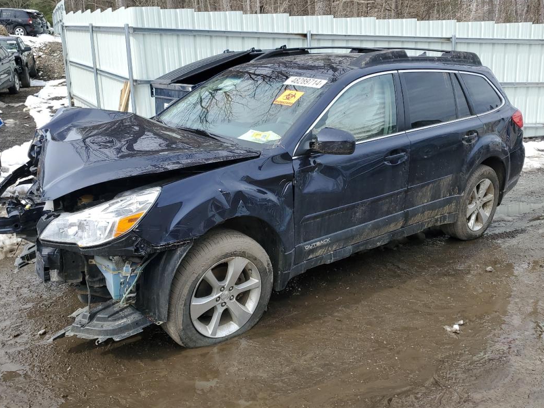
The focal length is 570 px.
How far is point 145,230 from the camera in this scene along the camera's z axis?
128 inches

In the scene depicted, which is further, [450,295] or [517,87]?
[517,87]

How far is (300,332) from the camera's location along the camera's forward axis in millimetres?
3993

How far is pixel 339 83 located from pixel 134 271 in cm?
210

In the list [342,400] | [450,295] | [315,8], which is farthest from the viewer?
[315,8]

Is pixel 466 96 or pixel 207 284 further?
pixel 466 96

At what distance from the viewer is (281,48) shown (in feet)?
19.0

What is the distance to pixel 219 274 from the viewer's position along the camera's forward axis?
3.75 metres

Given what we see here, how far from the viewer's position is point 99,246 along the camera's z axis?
3.20m

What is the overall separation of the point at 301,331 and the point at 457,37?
9451mm

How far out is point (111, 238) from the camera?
10.5ft

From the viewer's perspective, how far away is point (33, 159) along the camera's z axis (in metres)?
4.69

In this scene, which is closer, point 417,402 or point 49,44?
point 417,402

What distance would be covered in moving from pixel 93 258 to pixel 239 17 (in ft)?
24.2

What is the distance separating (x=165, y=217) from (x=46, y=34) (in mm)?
36104

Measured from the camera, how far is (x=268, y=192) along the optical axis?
380 centimetres

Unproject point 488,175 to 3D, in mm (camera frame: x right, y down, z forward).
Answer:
(2133, -284, 5713)

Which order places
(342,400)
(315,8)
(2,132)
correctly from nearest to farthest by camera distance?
(342,400)
(2,132)
(315,8)

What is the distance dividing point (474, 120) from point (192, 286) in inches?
132

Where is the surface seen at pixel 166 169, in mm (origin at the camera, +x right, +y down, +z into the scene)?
(-630, -206, 3385)

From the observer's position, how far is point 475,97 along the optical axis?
5.56m

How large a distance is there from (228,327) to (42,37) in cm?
3136

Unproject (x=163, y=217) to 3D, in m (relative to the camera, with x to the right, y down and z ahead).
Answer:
(-0.64, 0.08, 3.32)
